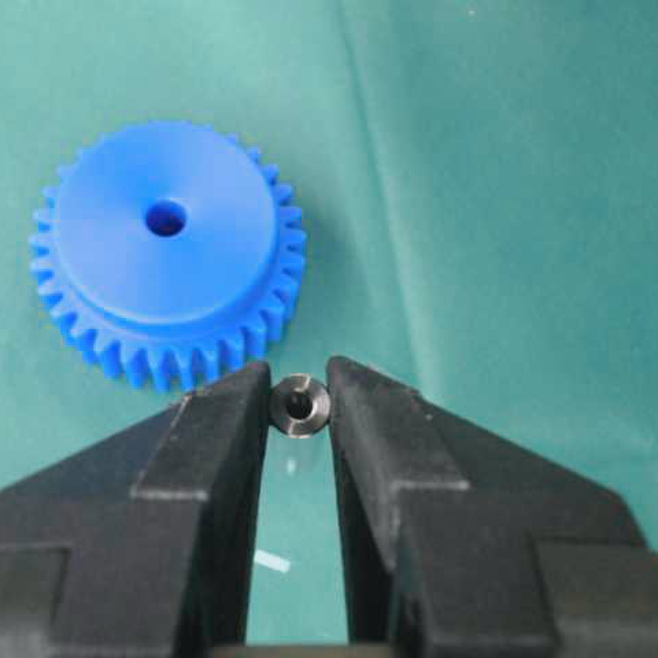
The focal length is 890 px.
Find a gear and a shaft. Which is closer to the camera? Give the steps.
Gear: pixel (167, 247), depth ≈ 28.0 cm
Shaft: pixel (302, 406), depth ≈ 16.0 cm
Depths: 16.0 < 28.0
Closer to the camera: shaft
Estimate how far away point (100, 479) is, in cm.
9.4
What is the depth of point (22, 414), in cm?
30.0
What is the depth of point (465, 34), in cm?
35.7
